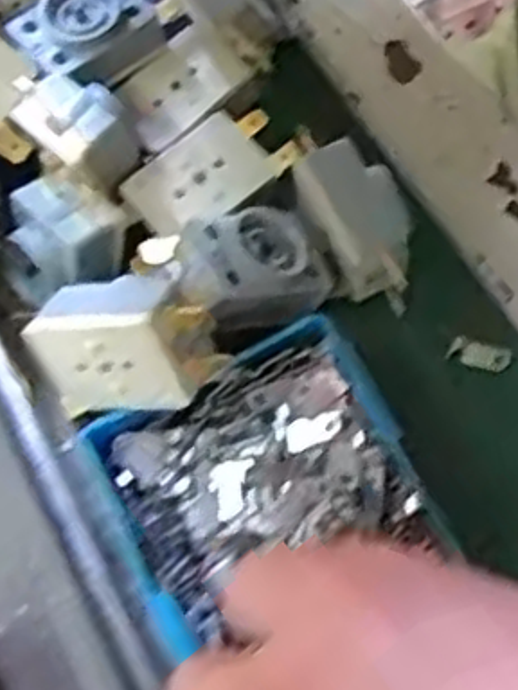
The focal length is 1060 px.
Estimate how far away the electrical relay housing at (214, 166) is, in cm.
30.7
